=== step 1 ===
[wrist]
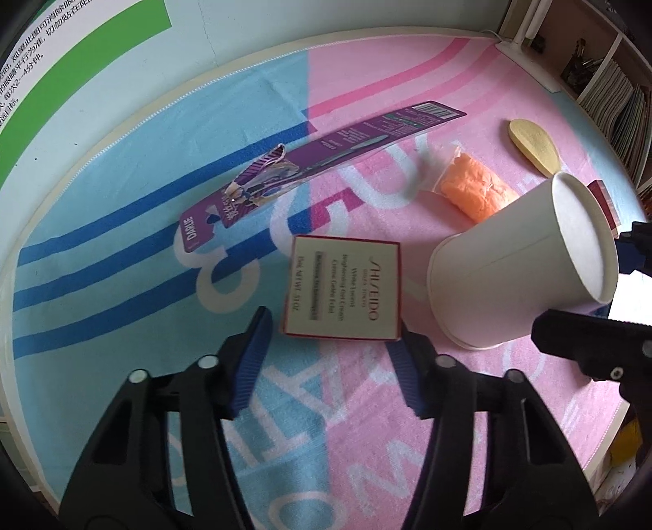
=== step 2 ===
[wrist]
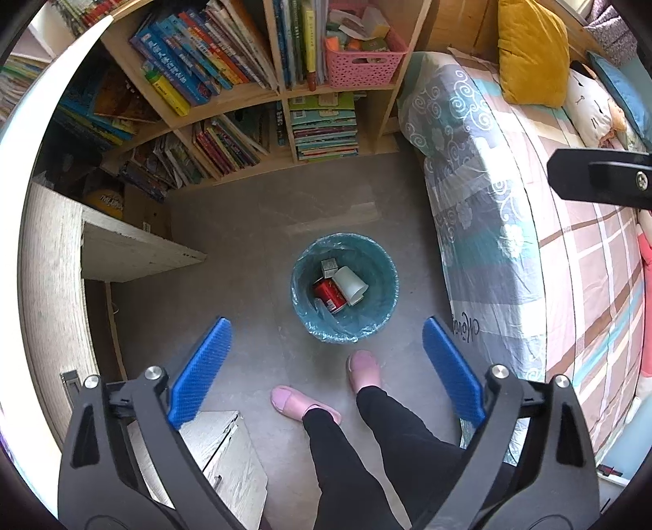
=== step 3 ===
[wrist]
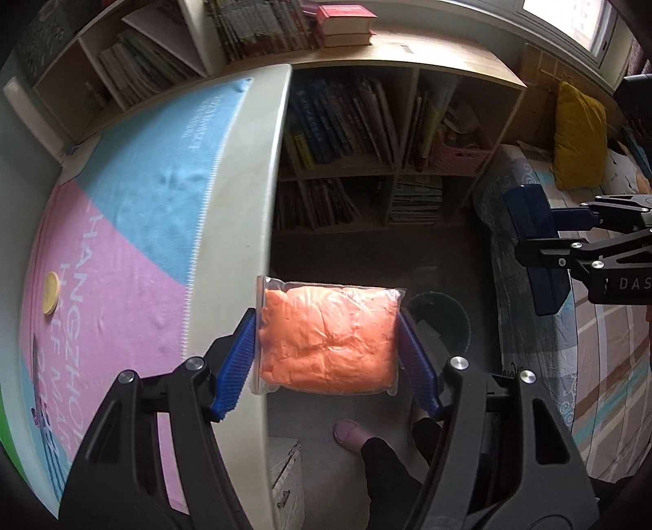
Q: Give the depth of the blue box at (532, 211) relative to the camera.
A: 12.1 cm
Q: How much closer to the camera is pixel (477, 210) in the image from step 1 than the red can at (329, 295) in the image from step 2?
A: 60.5 cm
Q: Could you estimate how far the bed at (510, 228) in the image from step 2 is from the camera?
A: 41.7 cm
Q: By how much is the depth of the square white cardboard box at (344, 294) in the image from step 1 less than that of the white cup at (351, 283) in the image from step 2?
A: 62.7 cm
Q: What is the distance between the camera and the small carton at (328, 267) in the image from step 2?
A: 74.0 cm
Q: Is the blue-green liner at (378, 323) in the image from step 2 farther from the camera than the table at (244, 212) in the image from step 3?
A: Yes
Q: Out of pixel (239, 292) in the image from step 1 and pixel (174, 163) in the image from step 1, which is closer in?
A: Pixel (239, 292) in the image from step 1
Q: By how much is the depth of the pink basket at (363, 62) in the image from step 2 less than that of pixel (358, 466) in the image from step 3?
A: 26.2 cm
